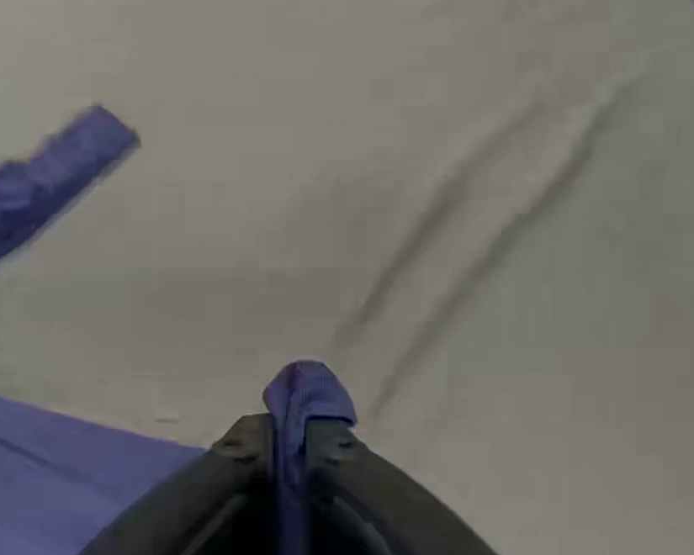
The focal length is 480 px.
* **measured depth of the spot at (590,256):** 43.1 cm.
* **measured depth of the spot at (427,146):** 48.0 cm.
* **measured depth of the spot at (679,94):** 55.3 cm.
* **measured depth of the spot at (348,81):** 52.1 cm.
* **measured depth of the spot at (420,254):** 42.4 cm.
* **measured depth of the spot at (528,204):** 45.3 cm.
